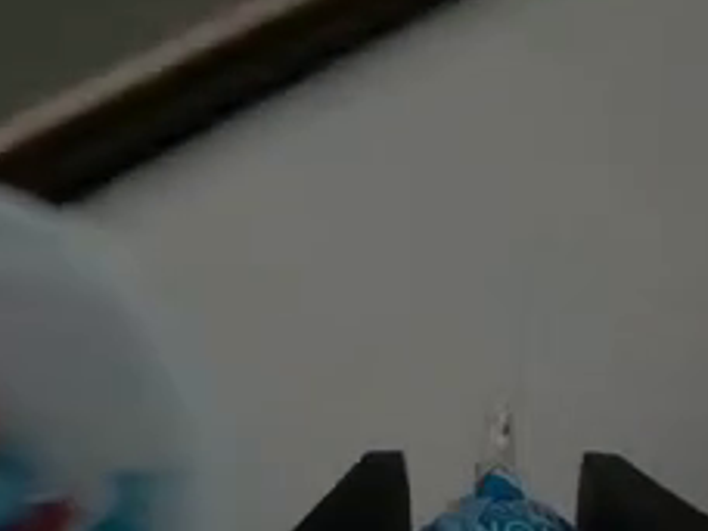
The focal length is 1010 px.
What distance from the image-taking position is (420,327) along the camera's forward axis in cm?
34.0

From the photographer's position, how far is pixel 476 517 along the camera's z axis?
0.086m

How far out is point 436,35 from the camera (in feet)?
1.298

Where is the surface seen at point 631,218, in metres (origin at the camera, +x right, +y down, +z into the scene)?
(0.103, -0.017, 0.367)

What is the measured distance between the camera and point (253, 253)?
34.7cm

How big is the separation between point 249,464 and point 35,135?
0.132 m

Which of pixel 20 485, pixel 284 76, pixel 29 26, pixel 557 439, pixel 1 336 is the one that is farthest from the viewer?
pixel 29 26

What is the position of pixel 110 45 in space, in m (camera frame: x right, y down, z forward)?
(-0.325, -0.294, 1.399)

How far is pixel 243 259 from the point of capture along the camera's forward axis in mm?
346

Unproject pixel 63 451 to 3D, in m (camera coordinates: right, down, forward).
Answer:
(-0.086, 0.056, 0.303)

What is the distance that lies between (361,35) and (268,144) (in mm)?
58

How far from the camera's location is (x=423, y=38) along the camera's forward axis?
1.293 ft

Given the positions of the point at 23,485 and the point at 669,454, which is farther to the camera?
the point at 669,454

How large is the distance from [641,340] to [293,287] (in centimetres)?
12.2

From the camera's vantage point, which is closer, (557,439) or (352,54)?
(557,439)

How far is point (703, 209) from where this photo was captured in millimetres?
371

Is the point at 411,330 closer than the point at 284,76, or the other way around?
the point at 411,330

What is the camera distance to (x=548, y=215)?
36.4 cm

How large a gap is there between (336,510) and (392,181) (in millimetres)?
282

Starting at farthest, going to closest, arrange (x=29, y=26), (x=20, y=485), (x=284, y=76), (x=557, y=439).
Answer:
(x=29, y=26)
(x=284, y=76)
(x=557, y=439)
(x=20, y=485)

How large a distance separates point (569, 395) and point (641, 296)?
0.157 feet

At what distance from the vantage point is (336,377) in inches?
12.99

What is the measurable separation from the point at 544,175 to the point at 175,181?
0.133 meters
